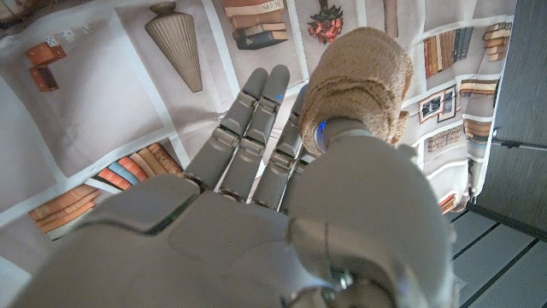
Depth reading at the wrap at pixel (359, 77) in cm? Digits only. Answer: 9.1
Guess how far the surface at (383, 121) is from the lens. [cm] Digits only. Answer: 9.1
Depth estimate for the surface at (318, 24), please. [cm] Digits only. Answer: 43.2
What is the depth value of the surface at (106, 144) in cm? Digits only. Answer: 35.0
